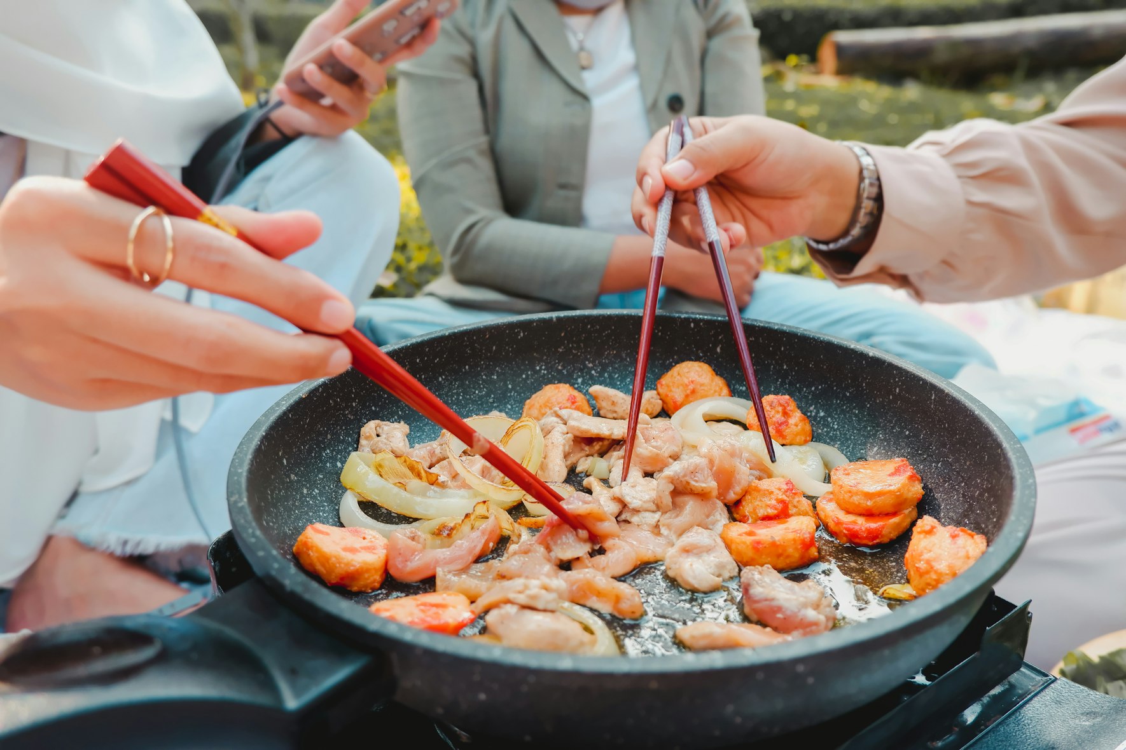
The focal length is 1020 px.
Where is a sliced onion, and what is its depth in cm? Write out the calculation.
Pixel: (403, 497)
Opposite edges: (340, 473), (472, 510)
Span in pixels = sqrt((472 - 340)**2 + (510 - 473)**2) = 137 px
Real span ~ 5.4 cm
Depth = focal length * real span / span in pixels = 1020 * 5.4 / 137 = 40.2 cm
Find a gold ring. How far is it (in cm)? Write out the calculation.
Pixel: (132, 248)
Opposite edges: (146, 286), (153, 206)
Span in pixels = sqrt((153 - 146)**2 + (286 - 206)**2) = 80 px
Real span ~ 2.2 cm
Depth = focal length * real span / span in pixels = 1020 * 2.2 / 80 = 28.1 cm
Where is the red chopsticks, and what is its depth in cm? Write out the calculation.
Pixel: (365, 356)
Opposite edges: (108, 154), (581, 523)
Span in pixels = sqrt((581 - 108)**2 + (523 - 154)**2) = 600 px
Real span ~ 18.3 cm
Depth = focal length * real span / span in pixels = 1020 * 18.3 / 600 = 31.1 cm
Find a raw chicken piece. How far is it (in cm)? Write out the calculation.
Pixel: (726, 635)
Opposite edges: (675, 635), (788, 637)
Span in pixels = sqrt((788 - 675)**2 + (637 - 635)**2) = 113 px
Real span ~ 3.6 cm
Depth = focal length * real span / span in pixels = 1020 * 3.6 / 113 = 32.5 cm
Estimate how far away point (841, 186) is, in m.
0.519
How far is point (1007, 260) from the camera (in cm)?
54.5
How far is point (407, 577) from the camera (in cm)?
36.5
